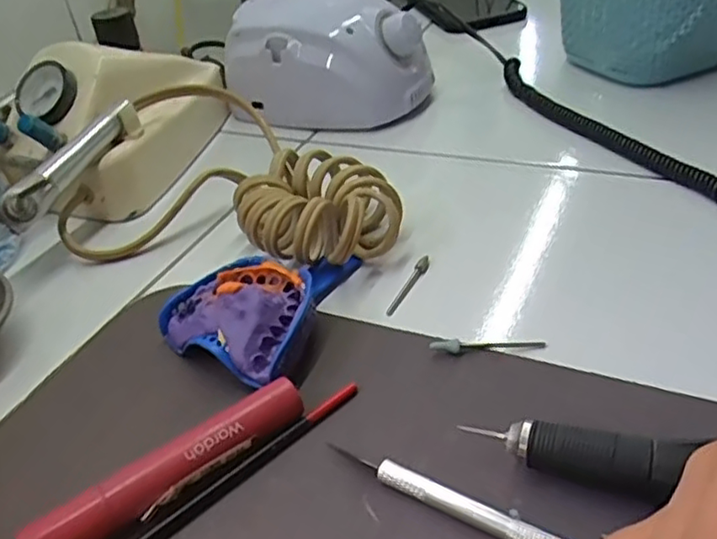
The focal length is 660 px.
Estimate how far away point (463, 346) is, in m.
0.280
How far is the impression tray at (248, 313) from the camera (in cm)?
31.4
